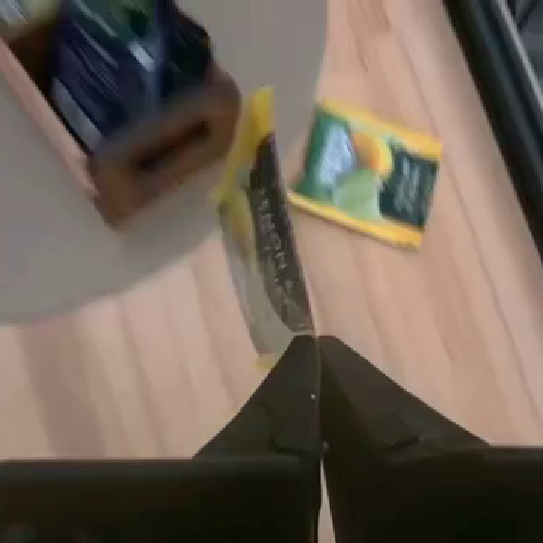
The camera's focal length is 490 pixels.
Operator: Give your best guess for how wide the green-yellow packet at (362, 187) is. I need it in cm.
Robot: 7.2cm.
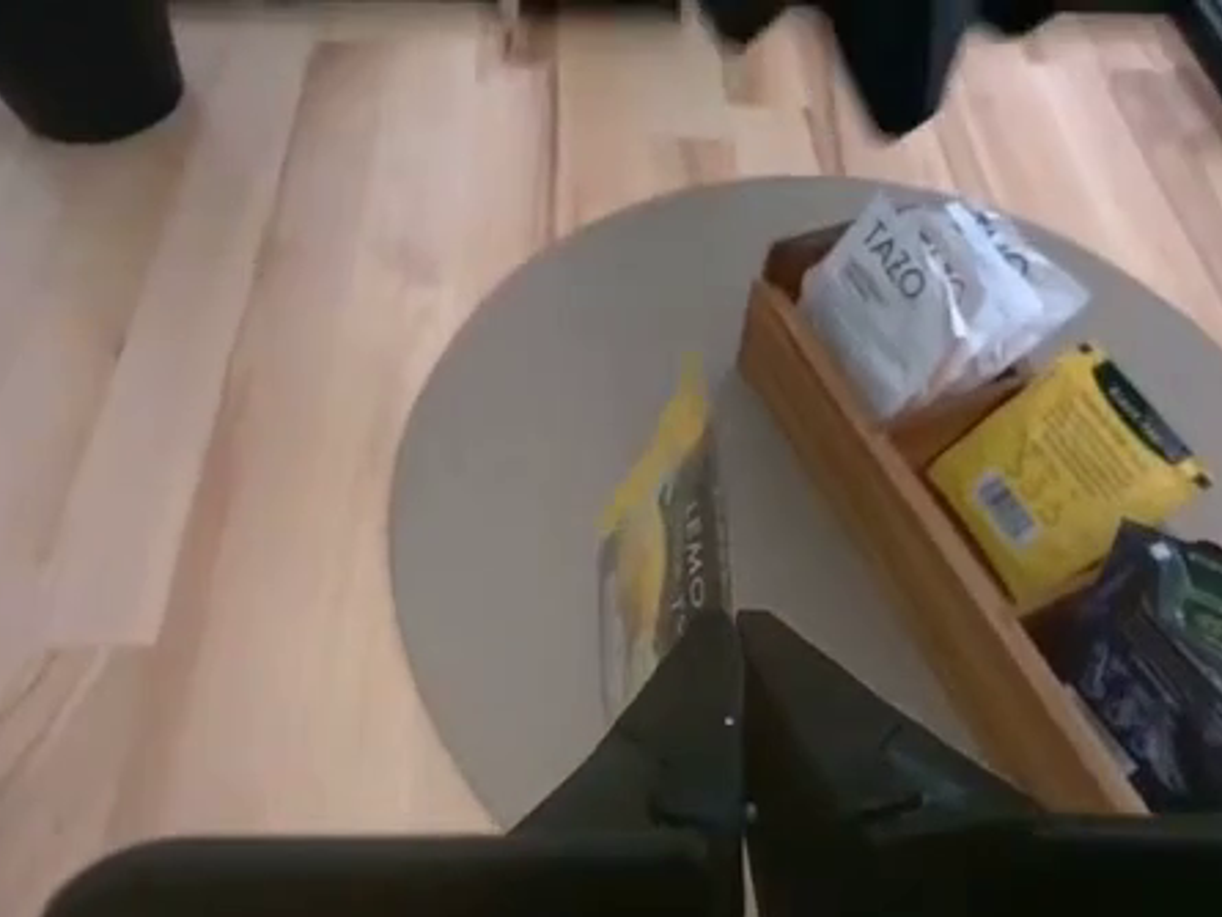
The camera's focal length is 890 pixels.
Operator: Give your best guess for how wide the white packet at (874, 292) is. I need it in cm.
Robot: 5.0cm.
